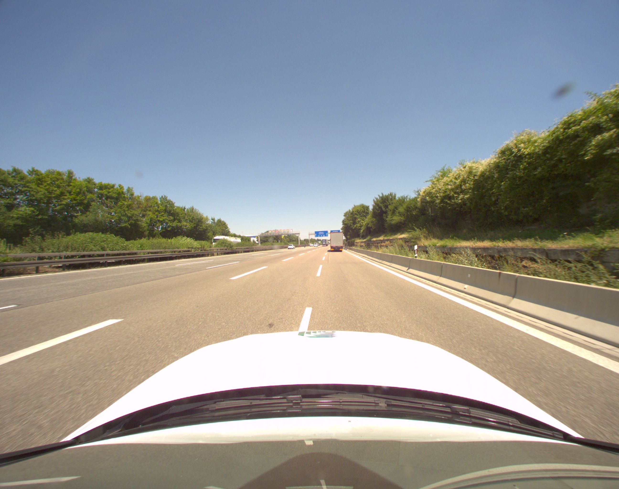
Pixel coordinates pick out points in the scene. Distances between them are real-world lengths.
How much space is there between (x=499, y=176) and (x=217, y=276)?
526 inches

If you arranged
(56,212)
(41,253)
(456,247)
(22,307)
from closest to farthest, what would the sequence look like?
(22,307) < (456,247) < (41,253) < (56,212)

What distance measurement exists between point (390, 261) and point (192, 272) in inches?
507

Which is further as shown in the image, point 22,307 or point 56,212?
point 56,212

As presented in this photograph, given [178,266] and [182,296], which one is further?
[178,266]

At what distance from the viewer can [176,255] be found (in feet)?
81.0

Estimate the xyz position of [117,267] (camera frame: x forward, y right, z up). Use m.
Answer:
(17.08, -14.49, -1.77)

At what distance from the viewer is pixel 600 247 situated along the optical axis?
4906 millimetres

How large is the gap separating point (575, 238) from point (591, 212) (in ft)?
3.24

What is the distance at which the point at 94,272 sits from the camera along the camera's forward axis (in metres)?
13.9

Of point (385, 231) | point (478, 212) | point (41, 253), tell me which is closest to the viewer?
point (478, 212)

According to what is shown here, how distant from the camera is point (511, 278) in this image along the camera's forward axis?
5.59 meters

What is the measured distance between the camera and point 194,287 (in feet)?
28.4

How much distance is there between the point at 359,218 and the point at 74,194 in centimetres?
5393

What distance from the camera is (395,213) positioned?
2499 cm

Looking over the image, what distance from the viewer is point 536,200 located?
27.5 feet

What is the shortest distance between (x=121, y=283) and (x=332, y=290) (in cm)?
887

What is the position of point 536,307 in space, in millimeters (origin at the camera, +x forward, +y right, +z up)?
(4792, 4602, -1306)

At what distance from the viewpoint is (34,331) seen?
427 cm

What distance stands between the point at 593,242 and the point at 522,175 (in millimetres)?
4029

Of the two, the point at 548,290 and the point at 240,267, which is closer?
the point at 548,290

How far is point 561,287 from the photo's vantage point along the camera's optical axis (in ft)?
14.5

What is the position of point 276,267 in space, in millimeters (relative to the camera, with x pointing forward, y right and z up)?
(16429, -2615, -1685)
